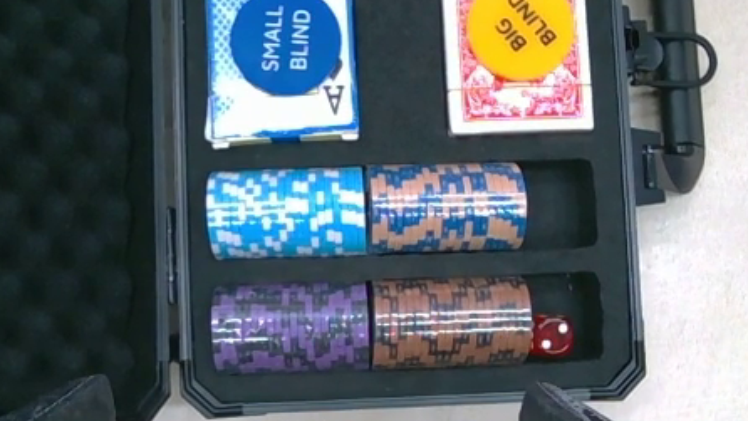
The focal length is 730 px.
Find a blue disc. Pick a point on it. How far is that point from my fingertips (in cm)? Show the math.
Where the fingertips would meet: pixel (315, 394), depth ~ 14.8 cm
Blue disc: pixel (285, 37), depth ~ 31.8 cm
Forward = object depth - fingertip depth = 31.8 - 14.8 = 17.0 cm
Right of the fingertips ~ -2.1 cm
Down from the fingertips ~ -12.9 cm
Straight-line distance = sqrt(forward**2 + right**2 + down**2) = sqrt(17.0**2 + (-2.1)**2 + (-12.9)**2) = 21.4 cm
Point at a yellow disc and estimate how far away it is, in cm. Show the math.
Location: (522, 15)
Edges: (467, 27), (572, 27)
Size in pixels = 572 - 467 = 105 px
Actual size ~ 4.8 cm
Depth = focal length * actual size / size in pixels = 730 * 4.8 / 105 = 33.4 cm
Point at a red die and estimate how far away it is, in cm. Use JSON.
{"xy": [552, 339], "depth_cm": 33.2}
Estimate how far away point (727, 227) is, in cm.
38.5
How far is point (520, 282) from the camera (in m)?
0.318
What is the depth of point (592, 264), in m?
0.329
